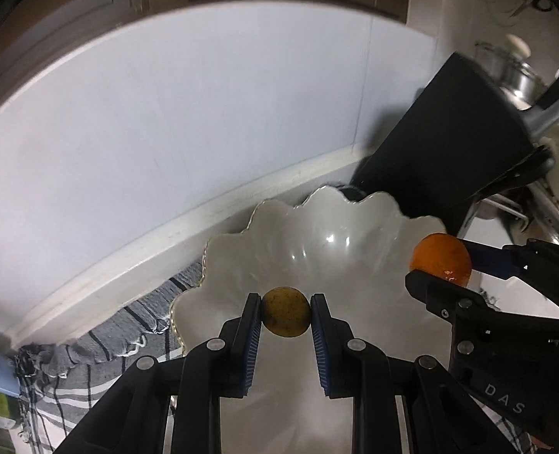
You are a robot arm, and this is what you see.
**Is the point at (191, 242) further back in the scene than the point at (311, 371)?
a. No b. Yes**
b. Yes

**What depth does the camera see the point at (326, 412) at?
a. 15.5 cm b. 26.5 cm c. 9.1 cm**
a. 15.5 cm

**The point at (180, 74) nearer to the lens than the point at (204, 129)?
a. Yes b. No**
a. Yes

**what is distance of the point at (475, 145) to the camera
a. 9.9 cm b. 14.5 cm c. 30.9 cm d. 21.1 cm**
b. 14.5 cm

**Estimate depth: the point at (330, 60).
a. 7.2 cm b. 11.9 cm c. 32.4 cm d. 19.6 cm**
d. 19.6 cm

